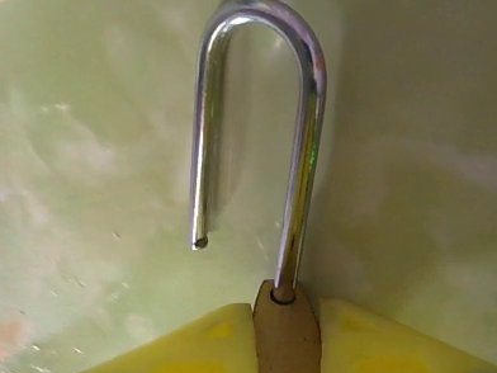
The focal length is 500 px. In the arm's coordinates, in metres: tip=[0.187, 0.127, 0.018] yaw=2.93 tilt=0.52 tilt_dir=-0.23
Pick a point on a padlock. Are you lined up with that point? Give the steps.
Padlock: at (288, 335)
Spot straight below the gripper: (286, 326)
Error right in the picture ~ 0.003 m
Error up in the picture ~ 0.004 m
Picture right, in the arm's axes = (cos(yaw), sin(yaw)) = (cos(2.93), sin(2.93)) = (-0.978, 0.210)
Picture up, in the arm's axes = (-sin(yaw), cos(yaw)) = (-0.210, -0.978)
Move = error right * picture right + error up * picture up = 0.003 * (-0.978, 0.210) + 0.004 * (-0.210, -0.978) = (-0.004, -0.003) m
Goal = tip + move = (0.187, 0.127) + (-0.004, -0.003) = (0.183, 0.124) m
Distance to move = sqrt((-0.004)**2 + (-0.003)**2) = 0.005 m
Lined up (within 0.02 m)? 0.005 < 0.02, so yes
